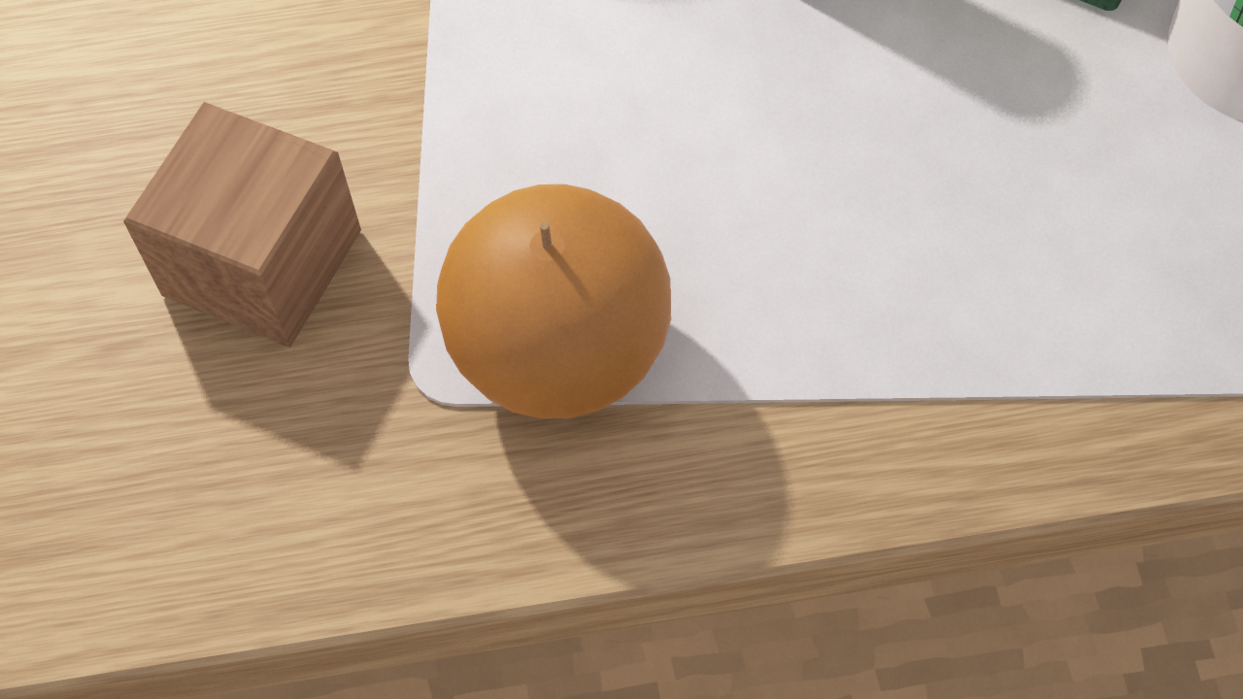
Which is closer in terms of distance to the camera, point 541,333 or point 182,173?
point 541,333

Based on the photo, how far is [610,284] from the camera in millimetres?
489

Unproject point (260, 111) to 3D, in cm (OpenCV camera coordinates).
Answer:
(-11.6, -7.7, 59.0)

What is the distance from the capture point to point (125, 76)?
1.962 feet

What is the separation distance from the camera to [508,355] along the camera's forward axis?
19.26 inches

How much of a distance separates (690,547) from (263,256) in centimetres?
14.5

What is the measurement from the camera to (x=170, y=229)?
517 mm

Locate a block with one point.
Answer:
(245,223)

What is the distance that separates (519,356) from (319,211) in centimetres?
8.5

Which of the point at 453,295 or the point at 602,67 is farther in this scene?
the point at 602,67

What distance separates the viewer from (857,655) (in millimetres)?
1150

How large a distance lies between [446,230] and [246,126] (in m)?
0.07

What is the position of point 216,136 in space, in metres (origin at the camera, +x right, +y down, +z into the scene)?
(-0.118, -0.062, 0.531)

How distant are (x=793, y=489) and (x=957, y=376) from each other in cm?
6.0

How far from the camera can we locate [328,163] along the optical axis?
20.71 inches

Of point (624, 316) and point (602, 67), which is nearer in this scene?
point (624, 316)

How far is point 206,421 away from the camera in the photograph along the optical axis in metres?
0.54

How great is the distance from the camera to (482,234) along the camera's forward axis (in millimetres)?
497
